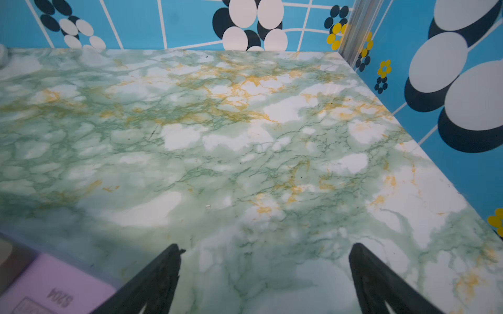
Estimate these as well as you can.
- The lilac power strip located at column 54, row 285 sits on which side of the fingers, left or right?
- Left
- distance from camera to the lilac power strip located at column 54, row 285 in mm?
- 91 mm
